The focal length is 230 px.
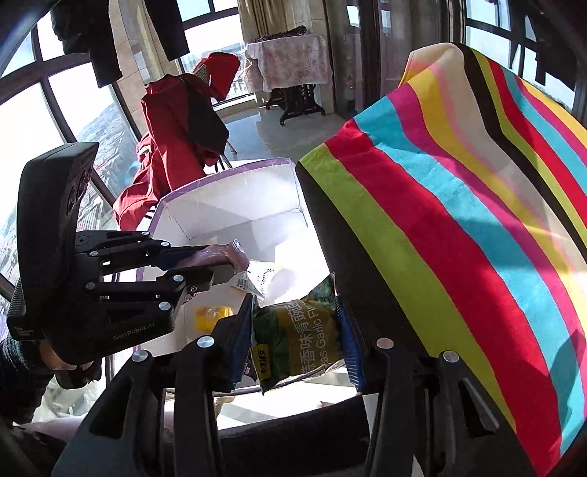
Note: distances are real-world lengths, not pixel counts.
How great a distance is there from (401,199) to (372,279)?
102 millimetres

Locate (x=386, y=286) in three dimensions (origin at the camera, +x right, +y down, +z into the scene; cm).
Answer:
(7.4, 3.4, 17.0)

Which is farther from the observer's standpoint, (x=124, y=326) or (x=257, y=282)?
(x=257, y=282)

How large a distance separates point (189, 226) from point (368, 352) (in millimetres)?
425

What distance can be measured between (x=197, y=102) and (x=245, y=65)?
1869 millimetres

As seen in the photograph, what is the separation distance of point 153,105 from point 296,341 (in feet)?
2.214

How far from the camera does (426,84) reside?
230 mm

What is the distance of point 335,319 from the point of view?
10.6 cm

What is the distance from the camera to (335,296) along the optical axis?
4.50 inches

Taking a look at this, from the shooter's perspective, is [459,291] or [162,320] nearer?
[162,320]

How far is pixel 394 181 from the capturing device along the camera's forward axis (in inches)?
9.39

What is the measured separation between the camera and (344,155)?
27.9 centimetres

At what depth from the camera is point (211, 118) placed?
637mm

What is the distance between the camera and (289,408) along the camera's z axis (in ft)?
1.926

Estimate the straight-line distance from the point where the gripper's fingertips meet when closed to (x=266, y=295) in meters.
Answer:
0.215

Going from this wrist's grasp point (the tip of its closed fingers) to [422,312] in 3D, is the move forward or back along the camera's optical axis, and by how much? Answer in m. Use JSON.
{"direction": "forward", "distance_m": 0.021}

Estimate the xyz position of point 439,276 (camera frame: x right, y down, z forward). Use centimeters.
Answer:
(12.5, 2.8, 16.4)

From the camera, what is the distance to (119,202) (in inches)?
28.07

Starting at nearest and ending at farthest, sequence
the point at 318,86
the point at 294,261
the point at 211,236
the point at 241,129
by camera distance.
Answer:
the point at 294,261 → the point at 211,236 → the point at 318,86 → the point at 241,129

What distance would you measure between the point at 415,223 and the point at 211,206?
348 millimetres

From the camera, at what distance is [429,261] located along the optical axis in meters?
0.174

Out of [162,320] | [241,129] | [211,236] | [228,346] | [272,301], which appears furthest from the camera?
[241,129]

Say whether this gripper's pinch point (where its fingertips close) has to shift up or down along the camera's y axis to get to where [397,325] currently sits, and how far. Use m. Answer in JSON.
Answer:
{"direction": "down", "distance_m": 0.025}

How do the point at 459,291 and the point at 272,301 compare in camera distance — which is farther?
the point at 272,301

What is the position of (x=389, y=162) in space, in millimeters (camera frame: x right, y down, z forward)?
(124, -106, 262)

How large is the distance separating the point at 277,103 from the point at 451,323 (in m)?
2.381

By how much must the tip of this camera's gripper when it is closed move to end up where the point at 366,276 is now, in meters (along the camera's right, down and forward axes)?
(0.059, -0.010, 0.051)
